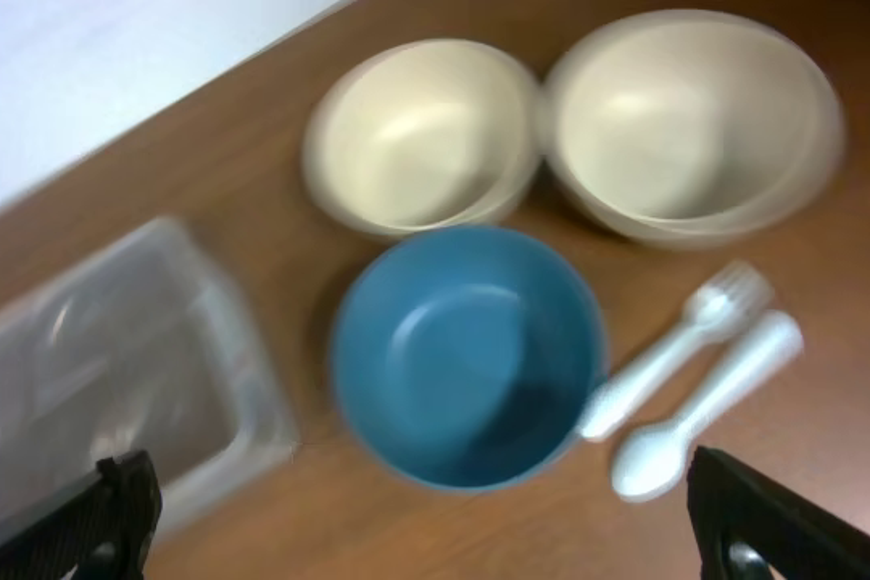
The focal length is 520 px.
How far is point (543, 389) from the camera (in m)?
0.363
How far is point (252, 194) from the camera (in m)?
0.487
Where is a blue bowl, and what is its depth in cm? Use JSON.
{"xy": [469, 347], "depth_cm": 38.3}
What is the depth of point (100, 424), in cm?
43.8
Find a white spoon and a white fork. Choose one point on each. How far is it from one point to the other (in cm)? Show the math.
White spoon: at (656, 448), depth ~ 33.0 cm
White fork: at (730, 298), depth ~ 35.5 cm
Difference across the image ~ 11.3 cm
Depth difference = 35.5 - 33.0 = 2.5 cm
Total distance = sqrt(difference across the image**2 + depth difference**2) = sqrt(11.3**2 + 2.5**2) = 11.6 cm
